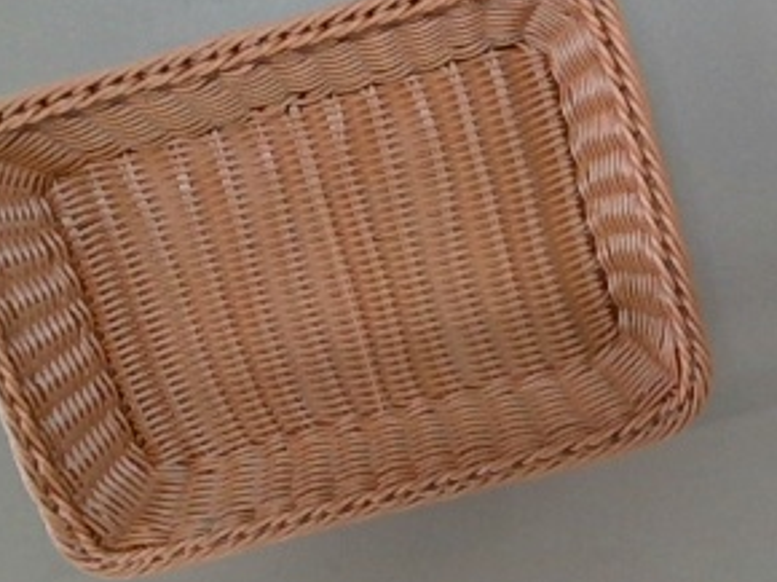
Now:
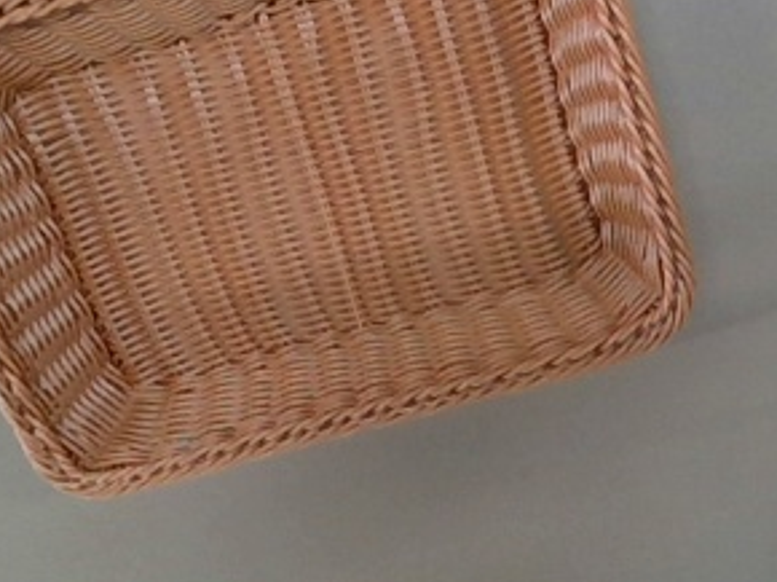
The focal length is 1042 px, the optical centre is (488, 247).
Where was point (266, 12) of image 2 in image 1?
[297, 104]
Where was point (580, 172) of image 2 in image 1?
[598, 261]
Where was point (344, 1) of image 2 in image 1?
[372, 94]
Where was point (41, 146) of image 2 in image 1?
[75, 229]
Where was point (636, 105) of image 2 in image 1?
[654, 198]
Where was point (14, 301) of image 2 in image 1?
[44, 381]
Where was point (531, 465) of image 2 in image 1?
[548, 551]
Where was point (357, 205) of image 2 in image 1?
[381, 290]
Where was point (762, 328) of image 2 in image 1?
out of view
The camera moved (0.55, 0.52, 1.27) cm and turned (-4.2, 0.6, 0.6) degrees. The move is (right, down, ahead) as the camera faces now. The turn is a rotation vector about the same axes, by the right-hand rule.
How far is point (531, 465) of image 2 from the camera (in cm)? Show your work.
Same point in image 1: (548, 551)
Lens distortion: small
With the camera's turn undone = (548, 551) rotated by (4.2, -0.6, -0.6) degrees = (539, 469)
Shift in x = 539 - 531 = 8 px, too small to triangulate
Depth ≈ 58.0 cm
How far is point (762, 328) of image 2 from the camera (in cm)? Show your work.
Same point in image 1: out of view, so can't triangulate
Depth ≈ 56.5 cm
